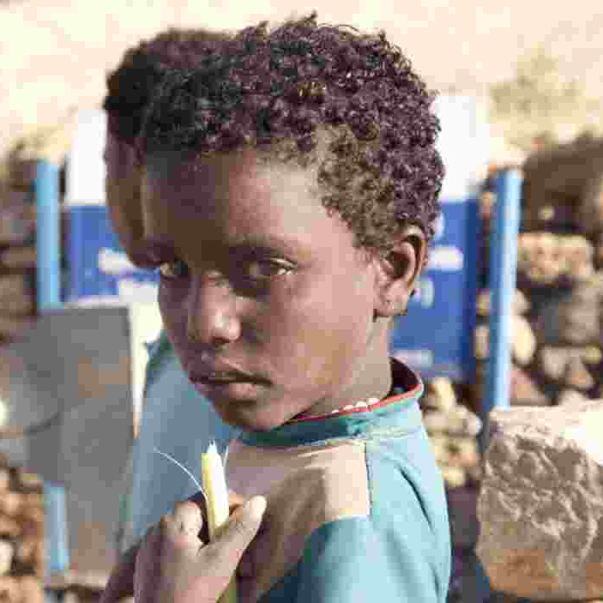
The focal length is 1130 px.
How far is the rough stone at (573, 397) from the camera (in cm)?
451.6
